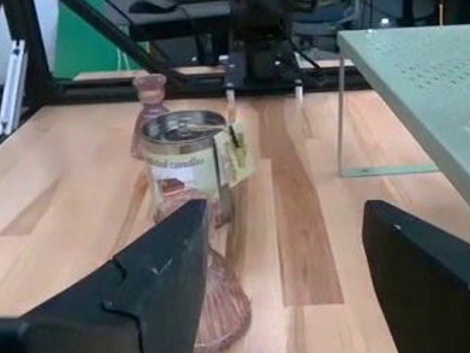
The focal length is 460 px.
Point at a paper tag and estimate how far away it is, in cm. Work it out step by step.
Location: (231, 142)
Endpoints: (230, 126), (239, 182)
Size in the image = √((239 - 230)² + (182 - 126)²) = 57 px
Real size ≈ 5.1 cm
Distance = focal length × real size / size in the image = 460 × 5.1 / 57 = 41.2 cm
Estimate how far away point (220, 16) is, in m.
1.127
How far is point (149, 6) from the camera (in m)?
1.153
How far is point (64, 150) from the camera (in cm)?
59.1
